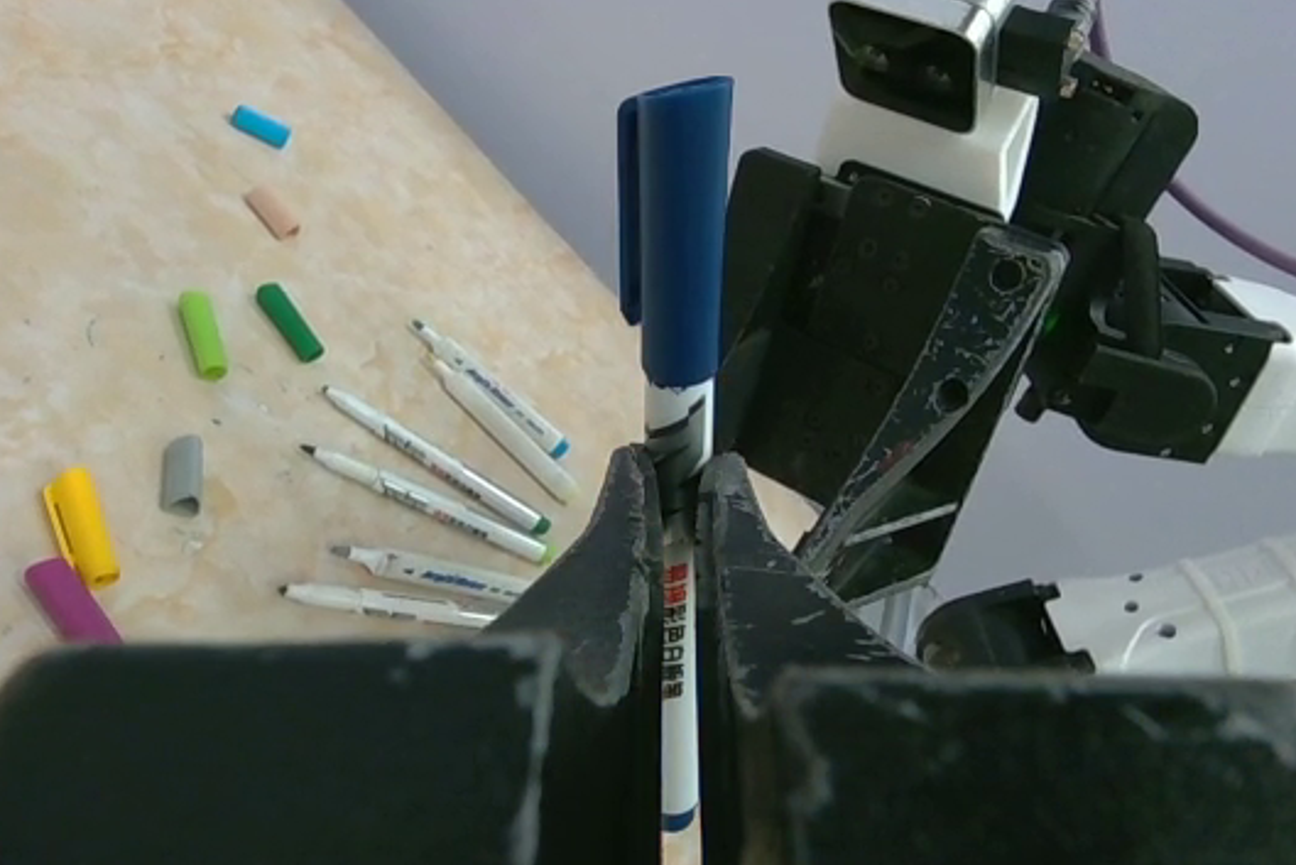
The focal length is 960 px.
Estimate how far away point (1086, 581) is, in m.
0.47
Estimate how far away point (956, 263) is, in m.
0.26
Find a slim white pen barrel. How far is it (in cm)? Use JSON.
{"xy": [469, 398], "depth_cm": 51.6}
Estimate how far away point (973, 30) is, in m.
0.23
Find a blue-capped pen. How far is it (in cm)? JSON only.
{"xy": [677, 128], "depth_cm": 11.6}
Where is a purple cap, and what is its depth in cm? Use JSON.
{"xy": [77, 618], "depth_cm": 28.9}
